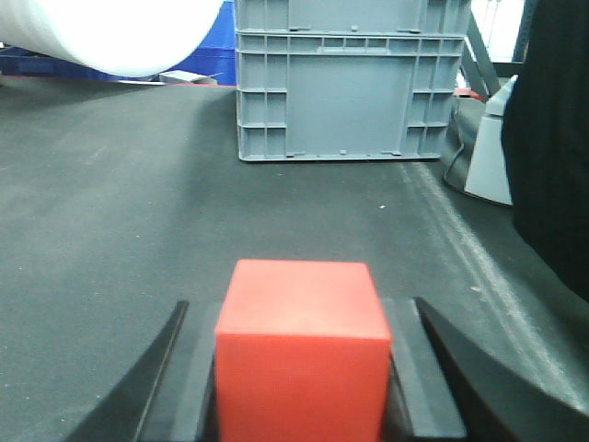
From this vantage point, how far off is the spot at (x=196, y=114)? About 1080 mm
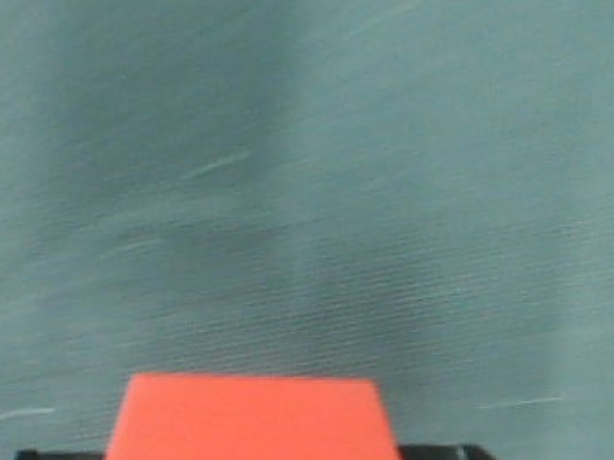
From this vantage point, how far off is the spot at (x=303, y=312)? About 188 mm
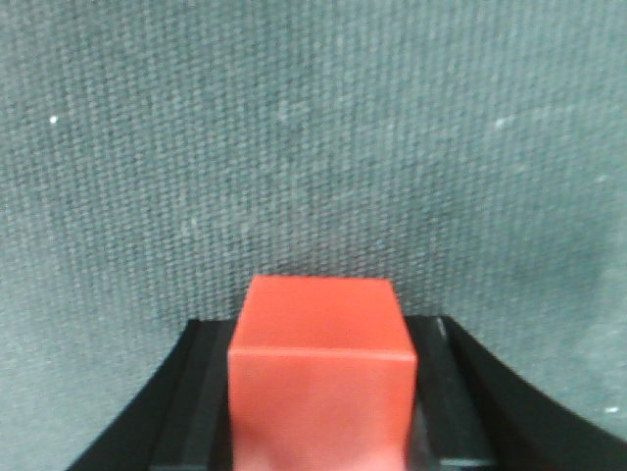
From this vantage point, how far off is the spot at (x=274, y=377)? About 88 mm
